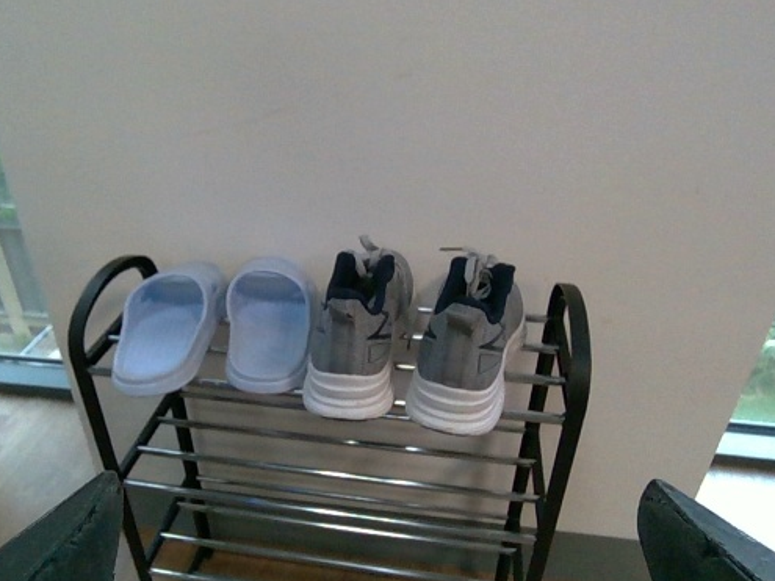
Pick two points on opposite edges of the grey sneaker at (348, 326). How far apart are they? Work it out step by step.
True size ≈ 6.5 cm
Edges: (318, 321), (394, 335)
Size in pixels = √((394 - 318)² + (335 - 321)²) = 77 px
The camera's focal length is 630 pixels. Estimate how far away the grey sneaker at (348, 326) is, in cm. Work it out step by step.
Distance = focal length · true size / size in pixels = 630 · 6.5 / 77 = 53.2 cm
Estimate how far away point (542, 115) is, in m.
0.533
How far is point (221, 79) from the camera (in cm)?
57.1
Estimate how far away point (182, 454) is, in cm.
78.3
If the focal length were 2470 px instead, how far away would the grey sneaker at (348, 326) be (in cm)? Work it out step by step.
Distance = focal length · true size / size in pixels = 2470 · 6.5 / 77 = 208.5 cm
